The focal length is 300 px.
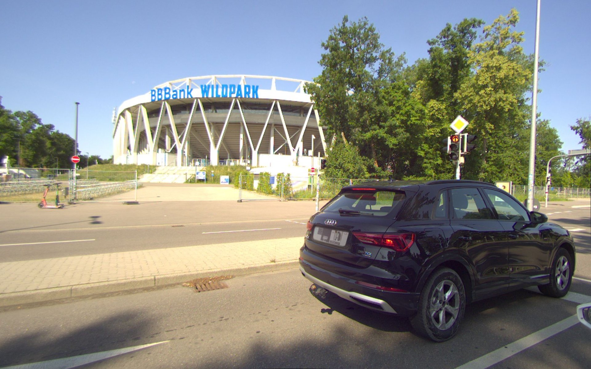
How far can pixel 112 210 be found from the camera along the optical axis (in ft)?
49.4

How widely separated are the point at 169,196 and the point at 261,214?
1212 centimetres

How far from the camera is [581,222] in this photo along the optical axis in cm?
1382

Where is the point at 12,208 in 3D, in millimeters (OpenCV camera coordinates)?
(-13302, 996, 14135)

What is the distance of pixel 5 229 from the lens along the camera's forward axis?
9.89 metres

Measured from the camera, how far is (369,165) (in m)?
33.2

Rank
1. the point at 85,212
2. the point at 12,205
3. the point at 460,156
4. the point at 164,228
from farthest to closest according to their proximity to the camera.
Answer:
1. the point at 460,156
2. the point at 12,205
3. the point at 85,212
4. the point at 164,228

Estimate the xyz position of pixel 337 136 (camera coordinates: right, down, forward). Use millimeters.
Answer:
(5142, -6336, 39395)

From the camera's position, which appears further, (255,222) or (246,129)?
(246,129)

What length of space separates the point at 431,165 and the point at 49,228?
37.8m

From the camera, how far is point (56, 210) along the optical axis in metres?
14.3

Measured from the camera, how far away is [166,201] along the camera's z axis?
65.6 feet

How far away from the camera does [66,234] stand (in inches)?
360

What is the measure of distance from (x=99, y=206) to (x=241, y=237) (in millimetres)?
11781

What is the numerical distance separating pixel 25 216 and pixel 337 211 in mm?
14448

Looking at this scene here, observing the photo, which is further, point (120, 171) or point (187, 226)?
point (120, 171)

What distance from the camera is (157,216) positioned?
13.6 m

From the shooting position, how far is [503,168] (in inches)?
1892

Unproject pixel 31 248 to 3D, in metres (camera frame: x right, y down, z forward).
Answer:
(-6.08, 1.36, 6.93)

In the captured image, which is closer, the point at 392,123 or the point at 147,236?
the point at 147,236

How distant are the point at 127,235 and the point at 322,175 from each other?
24592 millimetres

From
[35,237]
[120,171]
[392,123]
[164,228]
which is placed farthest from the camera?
[120,171]

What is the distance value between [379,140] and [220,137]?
167ft
